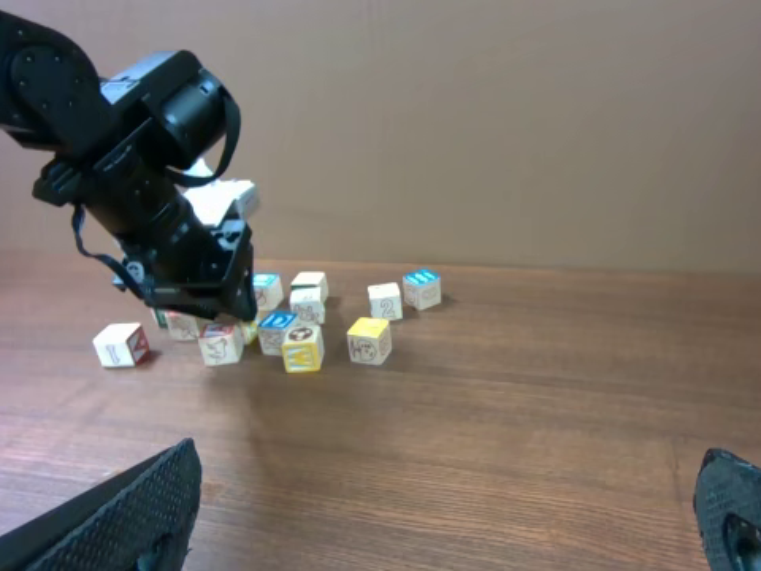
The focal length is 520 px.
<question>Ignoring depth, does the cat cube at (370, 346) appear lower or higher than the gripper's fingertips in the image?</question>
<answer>higher</answer>
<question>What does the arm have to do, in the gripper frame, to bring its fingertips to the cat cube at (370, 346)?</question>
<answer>left: 70 mm, down: 164 mm, forward: 313 mm</answer>
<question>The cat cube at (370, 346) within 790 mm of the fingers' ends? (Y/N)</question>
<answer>Y</answer>
